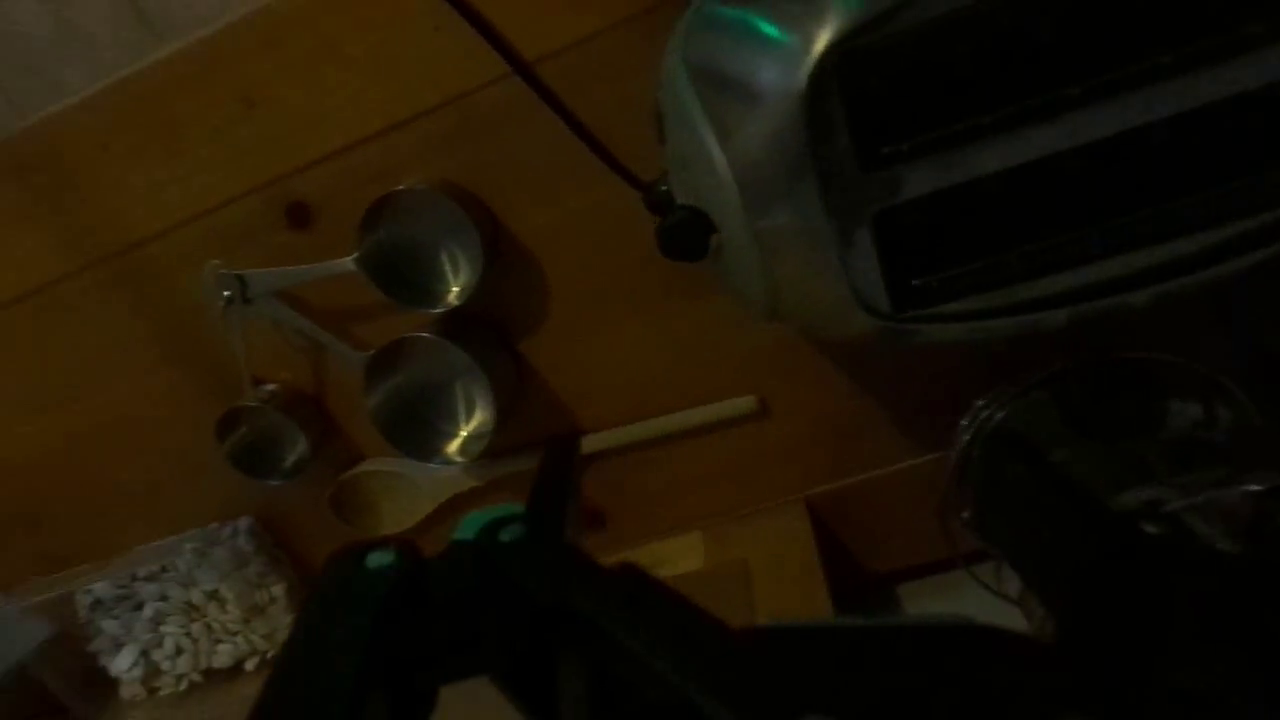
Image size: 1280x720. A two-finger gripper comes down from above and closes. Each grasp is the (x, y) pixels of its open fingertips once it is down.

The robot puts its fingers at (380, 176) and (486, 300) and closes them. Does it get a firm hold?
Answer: Yes

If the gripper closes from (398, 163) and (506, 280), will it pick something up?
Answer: Yes

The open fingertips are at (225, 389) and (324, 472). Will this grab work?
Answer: Yes

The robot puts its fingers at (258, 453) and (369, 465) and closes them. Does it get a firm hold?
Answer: No

